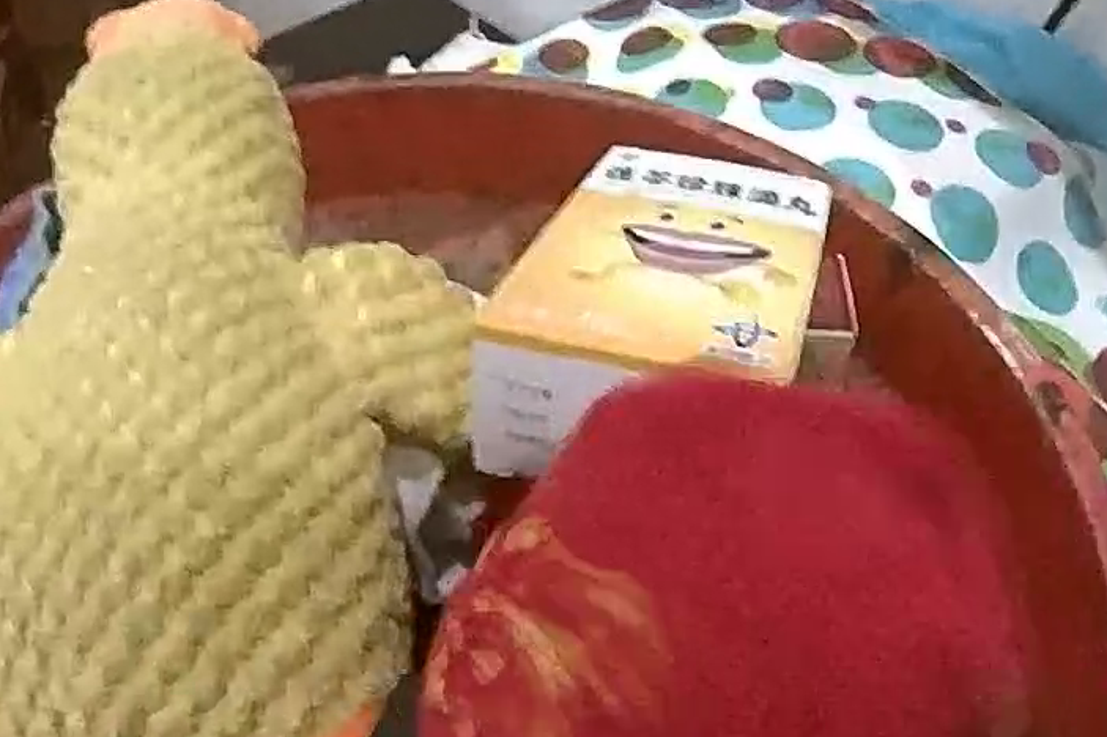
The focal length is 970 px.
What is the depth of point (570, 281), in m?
0.16
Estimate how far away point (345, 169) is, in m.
0.28
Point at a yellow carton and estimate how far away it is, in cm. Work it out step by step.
Location: (670, 262)
Opposite edges: (489, 300), (804, 345)
Size in pixels = √((804 − 489)² + (345 − 300)²) = 318 px
True size ≈ 5.2 cm
Depth = focal length × true size ÷ size in pixels = 970 × 5.2 ÷ 318 = 15.9 cm
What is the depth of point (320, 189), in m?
0.28
